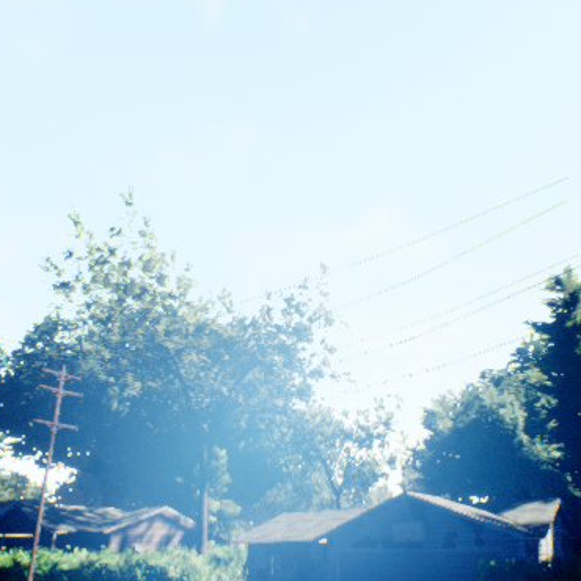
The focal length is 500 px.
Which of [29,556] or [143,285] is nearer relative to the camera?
[29,556]

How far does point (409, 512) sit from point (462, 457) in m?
37.5

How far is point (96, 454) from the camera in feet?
225

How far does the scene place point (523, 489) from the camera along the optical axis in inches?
2018

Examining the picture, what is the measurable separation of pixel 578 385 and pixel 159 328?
32355mm

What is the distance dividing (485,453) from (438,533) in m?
31.5

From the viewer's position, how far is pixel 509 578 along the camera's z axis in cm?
1267

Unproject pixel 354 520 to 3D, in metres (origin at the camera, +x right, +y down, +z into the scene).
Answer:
(3.44, 12.58, 25.34)

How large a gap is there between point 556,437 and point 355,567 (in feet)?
68.0

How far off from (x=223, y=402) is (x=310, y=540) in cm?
1257

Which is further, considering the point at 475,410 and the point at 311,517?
the point at 475,410

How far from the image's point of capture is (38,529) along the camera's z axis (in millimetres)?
22022

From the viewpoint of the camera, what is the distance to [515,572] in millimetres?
12564

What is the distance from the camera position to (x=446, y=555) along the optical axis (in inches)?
884

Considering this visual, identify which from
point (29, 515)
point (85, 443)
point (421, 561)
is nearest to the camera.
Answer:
point (421, 561)

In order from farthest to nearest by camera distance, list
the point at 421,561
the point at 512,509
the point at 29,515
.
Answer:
the point at 29,515, the point at 512,509, the point at 421,561

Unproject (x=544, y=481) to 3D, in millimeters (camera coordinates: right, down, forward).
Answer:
(26731, 20466, 49405)

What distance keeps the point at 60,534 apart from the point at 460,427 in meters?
43.1

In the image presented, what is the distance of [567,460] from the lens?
37.4 meters

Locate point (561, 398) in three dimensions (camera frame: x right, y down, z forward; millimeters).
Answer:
(21704, 8960, 38463)

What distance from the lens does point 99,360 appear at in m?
73.3

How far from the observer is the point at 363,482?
167 feet

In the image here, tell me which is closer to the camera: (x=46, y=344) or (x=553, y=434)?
(x=553, y=434)
